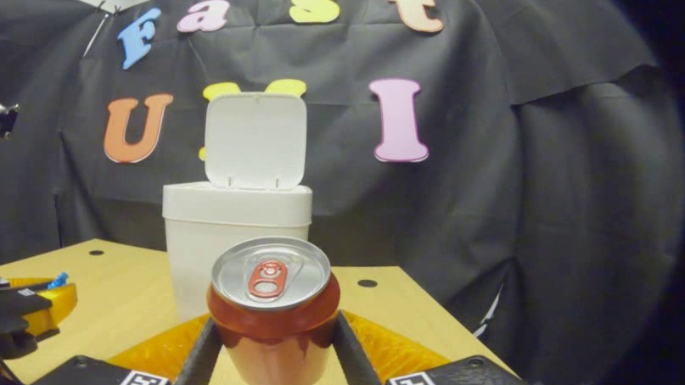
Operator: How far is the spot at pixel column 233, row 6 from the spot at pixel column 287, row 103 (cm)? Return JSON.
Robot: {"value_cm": 81}
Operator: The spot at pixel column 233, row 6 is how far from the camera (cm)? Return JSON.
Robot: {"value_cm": 79}
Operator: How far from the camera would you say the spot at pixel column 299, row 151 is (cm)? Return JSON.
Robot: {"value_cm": 49}
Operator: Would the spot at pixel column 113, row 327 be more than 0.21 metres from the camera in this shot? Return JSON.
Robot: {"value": true}
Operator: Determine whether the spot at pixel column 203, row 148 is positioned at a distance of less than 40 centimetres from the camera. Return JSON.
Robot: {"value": false}
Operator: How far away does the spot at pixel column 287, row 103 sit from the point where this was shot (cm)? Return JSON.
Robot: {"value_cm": 48}
